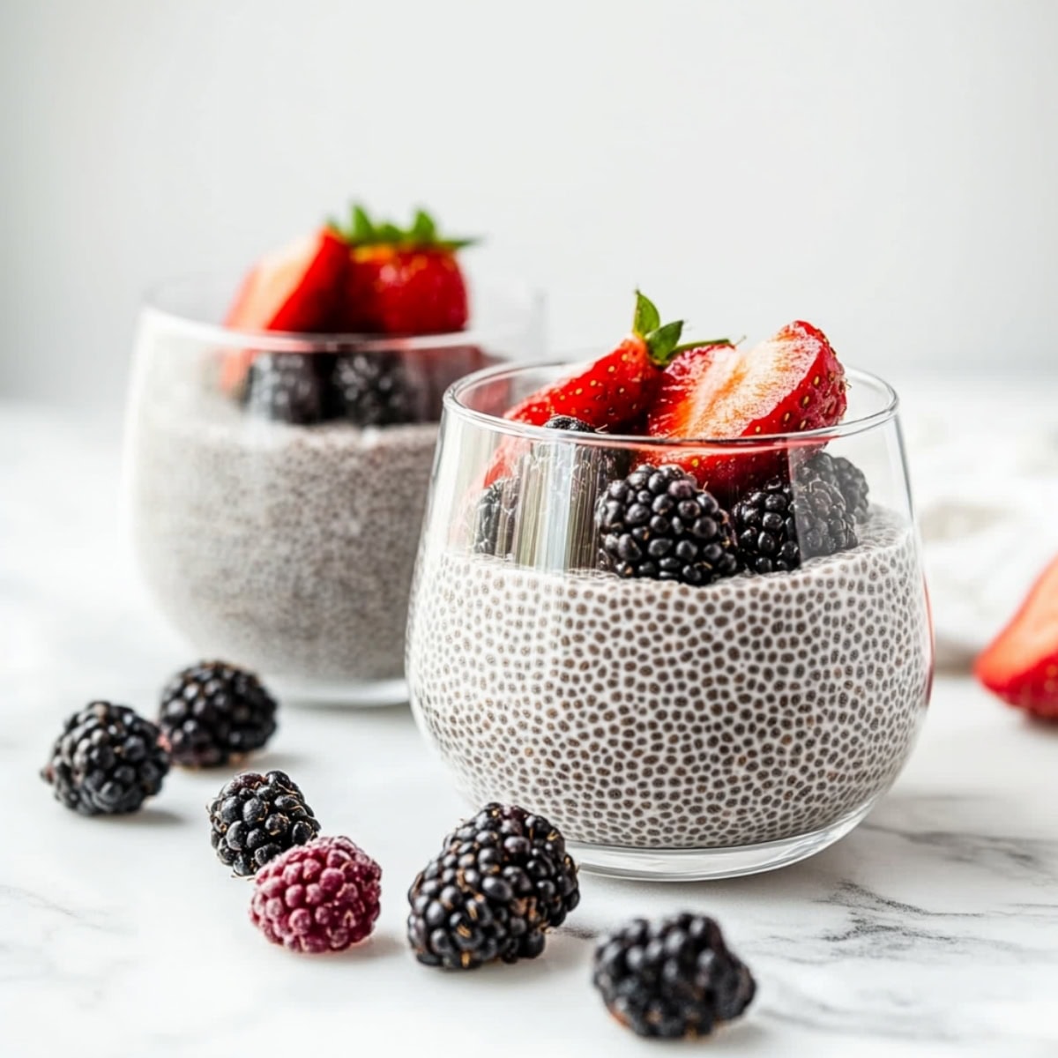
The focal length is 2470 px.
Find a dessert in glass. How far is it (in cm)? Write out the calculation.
Location: (673, 601)
Opposite edges: (639, 301), (715, 876)
Span in the image = sqrt((715 - 639)^2 + (876 - 301)^2) = 580 px
Physical span ≈ 9.6 cm
Depth = focal length * physical span / span in the image = 2470 * 9.6 / 580 = 40.9 cm
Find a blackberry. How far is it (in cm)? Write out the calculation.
Location: (492, 890)
Opposite edges: (416, 957), (560, 834)
Span in the image = sqrt((560 - 416)^2 + (957 - 834)^2) = 189 px
Physical span ≈ 3.0 cm
Depth = focal length * physical span / span in the image = 2470 * 3.0 / 189 = 39.2 cm
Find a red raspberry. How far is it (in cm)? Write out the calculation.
Location: (317, 896)
Opposite edges: (249, 917), (381, 876)
Span in the image = sqrt((381 - 249)^2 + (917 - 876)^2) = 138 px
Physical span ≈ 2.2 cm
Depth = focal length * physical span / span in the image = 2470 * 2.2 / 138 = 39.4 cm
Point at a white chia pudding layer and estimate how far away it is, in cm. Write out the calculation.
Location: (674, 689)
Opposite edges: (412, 694), (927, 686)
Span in the image = sqrt((927 - 412)^2 + (694 - 686)^2) = 515 px
Physical span ≈ 8.5 cm
Depth = focal length * physical span / span in the image = 2470 * 8.5 / 515 = 40.8 cm
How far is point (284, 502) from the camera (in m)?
0.50
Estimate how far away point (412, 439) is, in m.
0.50
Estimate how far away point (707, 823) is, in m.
0.41
